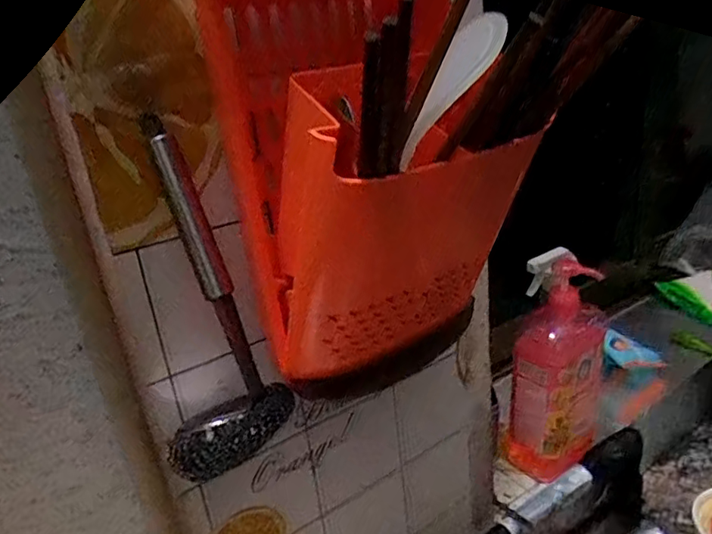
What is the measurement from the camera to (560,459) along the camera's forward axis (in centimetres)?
68.1

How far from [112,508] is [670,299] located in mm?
1053

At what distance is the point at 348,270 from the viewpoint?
31.6 cm

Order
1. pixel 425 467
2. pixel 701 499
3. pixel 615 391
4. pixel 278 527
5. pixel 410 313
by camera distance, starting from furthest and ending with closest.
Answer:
pixel 615 391 > pixel 701 499 > pixel 425 467 > pixel 278 527 > pixel 410 313

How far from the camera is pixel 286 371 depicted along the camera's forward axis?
35.3 centimetres

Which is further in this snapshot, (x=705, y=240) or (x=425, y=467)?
(x=705, y=240)

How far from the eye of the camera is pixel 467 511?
1.934 feet

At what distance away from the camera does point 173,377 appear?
1.213 ft

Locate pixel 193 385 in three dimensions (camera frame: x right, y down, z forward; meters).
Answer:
(-0.112, 0.082, 0.376)

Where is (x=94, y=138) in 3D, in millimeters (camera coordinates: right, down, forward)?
(-147, -72, 306)

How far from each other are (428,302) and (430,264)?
3.8 centimetres

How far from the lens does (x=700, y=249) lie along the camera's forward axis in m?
1.139

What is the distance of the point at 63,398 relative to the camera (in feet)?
1.076

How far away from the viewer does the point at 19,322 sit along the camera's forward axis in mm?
306

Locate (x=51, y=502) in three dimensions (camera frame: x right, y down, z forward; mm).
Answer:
(-189, 147, 338)

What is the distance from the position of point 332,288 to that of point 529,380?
40.5cm

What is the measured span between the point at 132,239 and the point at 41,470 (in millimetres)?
151

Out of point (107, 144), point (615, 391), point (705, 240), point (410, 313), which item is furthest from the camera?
point (705, 240)

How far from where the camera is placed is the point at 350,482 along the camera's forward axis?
0.486 meters

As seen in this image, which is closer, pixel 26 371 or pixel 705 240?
pixel 26 371

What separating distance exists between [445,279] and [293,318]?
0.101m

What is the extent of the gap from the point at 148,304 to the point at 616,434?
0.635 metres

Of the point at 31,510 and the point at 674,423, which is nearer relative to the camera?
the point at 31,510
